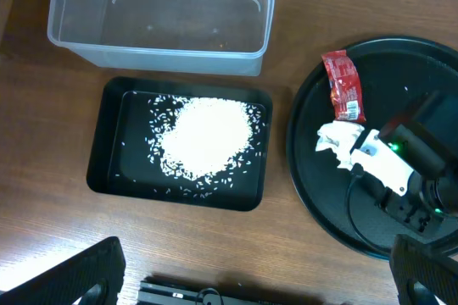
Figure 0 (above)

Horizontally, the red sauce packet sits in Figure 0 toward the right.
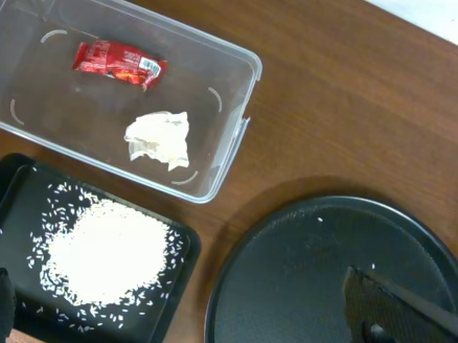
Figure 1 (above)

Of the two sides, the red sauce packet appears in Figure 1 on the left.
